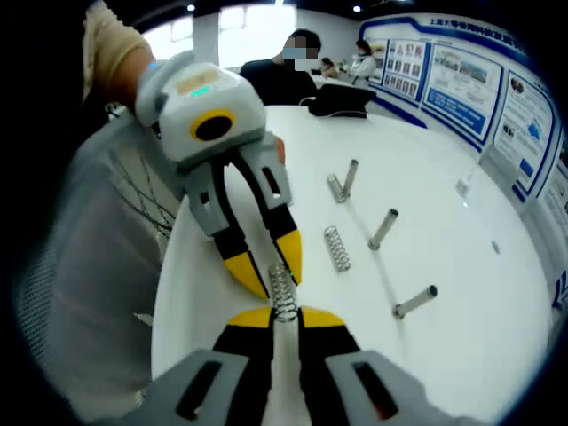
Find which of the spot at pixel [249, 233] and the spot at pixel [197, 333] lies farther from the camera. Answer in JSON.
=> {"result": "spot at pixel [249, 233]"}
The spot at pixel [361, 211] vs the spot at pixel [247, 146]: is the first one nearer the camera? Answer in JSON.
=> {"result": false}
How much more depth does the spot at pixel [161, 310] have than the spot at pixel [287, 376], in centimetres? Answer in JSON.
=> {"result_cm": 2.7}
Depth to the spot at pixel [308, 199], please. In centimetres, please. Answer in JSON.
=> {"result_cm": 25.7}
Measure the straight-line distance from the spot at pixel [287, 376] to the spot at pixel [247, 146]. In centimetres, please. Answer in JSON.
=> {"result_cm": 19.4}
